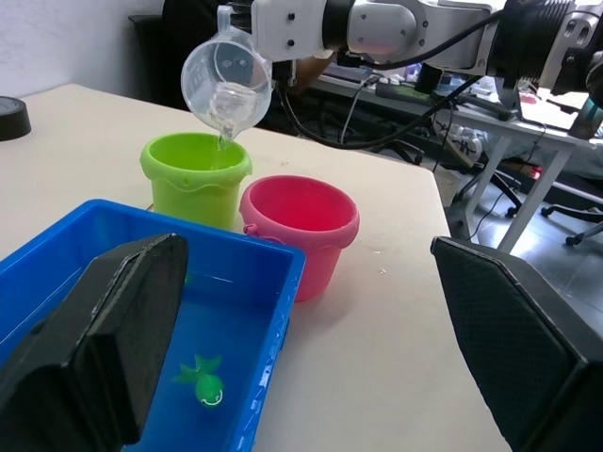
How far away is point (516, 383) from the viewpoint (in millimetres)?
65

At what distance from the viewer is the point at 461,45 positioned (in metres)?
0.27

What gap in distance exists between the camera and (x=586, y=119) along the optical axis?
3.377 feet

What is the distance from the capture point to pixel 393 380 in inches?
11.78

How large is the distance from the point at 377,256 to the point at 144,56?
896 mm

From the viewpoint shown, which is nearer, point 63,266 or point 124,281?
point 124,281

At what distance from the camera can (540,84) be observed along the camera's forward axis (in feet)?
0.87

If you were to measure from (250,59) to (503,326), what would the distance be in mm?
299

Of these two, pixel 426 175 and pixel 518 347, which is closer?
pixel 518 347

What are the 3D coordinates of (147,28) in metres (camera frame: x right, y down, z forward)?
(-0.395, -0.515, 0.958)

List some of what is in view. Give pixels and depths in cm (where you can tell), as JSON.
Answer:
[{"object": "cup", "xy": [226, 83], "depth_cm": 33.3}, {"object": "pink bucket", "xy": [300, 228]}, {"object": "green bucket", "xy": [197, 177], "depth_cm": 33.9}]

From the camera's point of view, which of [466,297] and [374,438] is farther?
[374,438]

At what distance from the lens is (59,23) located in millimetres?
758

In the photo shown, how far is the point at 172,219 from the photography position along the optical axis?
30.1 centimetres

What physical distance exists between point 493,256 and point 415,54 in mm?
256

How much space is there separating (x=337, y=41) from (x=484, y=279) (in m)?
0.27

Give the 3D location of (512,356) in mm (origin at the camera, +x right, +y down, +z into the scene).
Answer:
(38, 23, 66)

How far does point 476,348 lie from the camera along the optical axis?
0.08 meters
